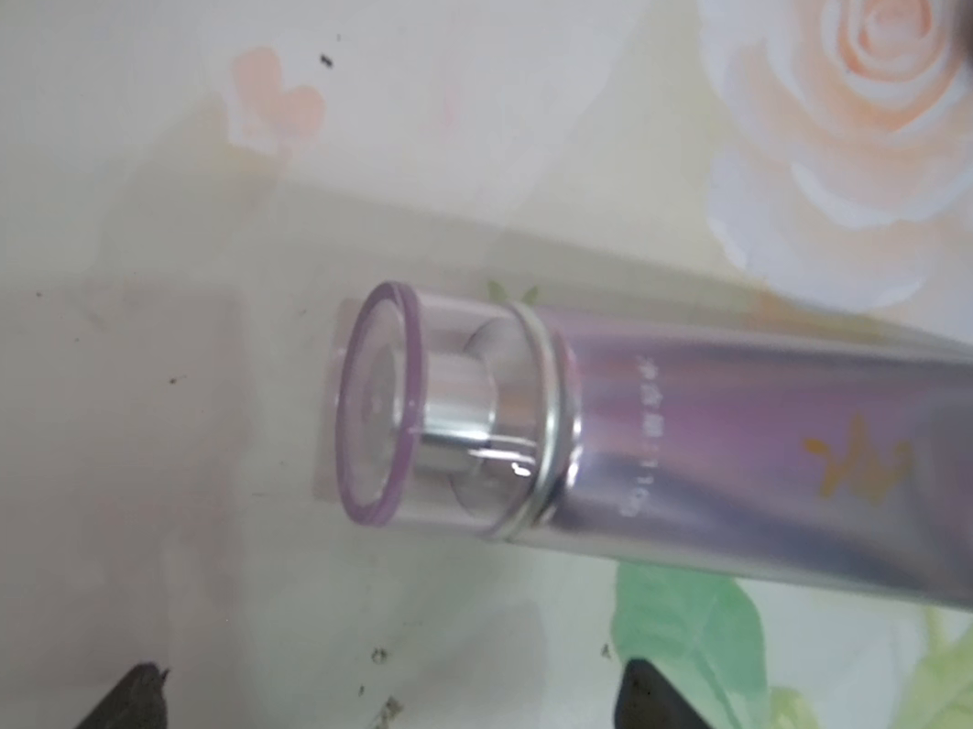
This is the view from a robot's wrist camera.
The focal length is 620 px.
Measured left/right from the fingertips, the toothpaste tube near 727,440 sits 0.05 m right.
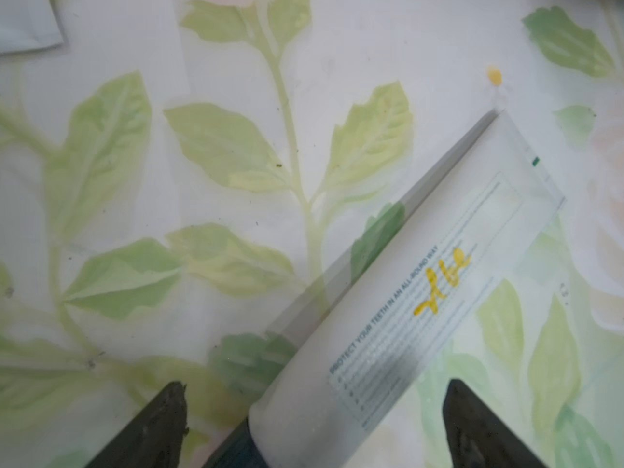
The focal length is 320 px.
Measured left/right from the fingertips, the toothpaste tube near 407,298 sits 0.03 m right.
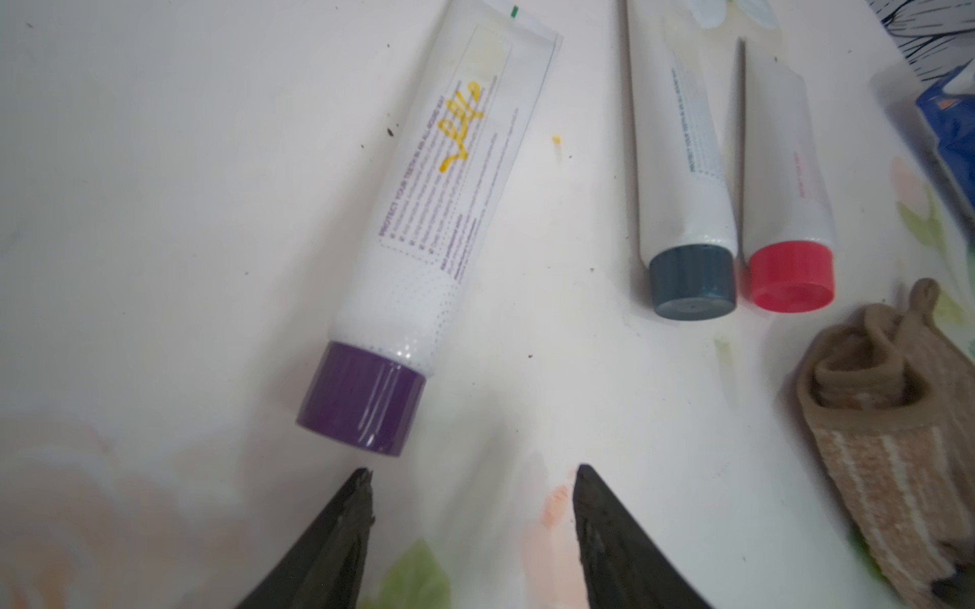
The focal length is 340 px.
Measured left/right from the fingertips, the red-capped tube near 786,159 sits 0.15 m right.
